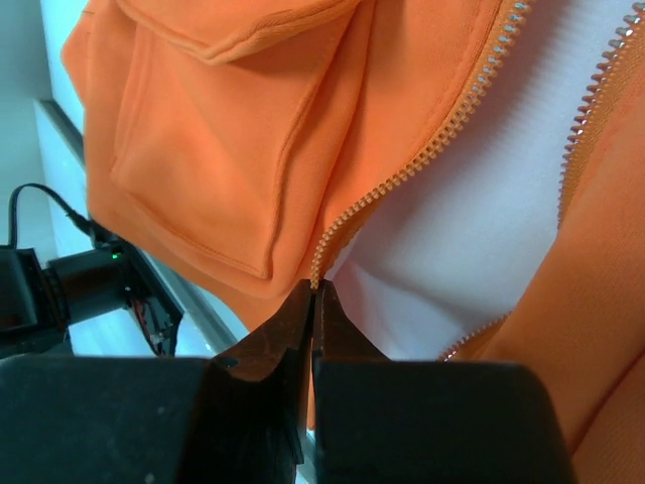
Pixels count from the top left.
[INFO] depth at pixel x=83, y=399: 1.2 in
[INFO] depth at the zipper teeth @ x=433, y=141: 4.7 in
[INFO] depth at pixel x=381, y=193: 5.2 in
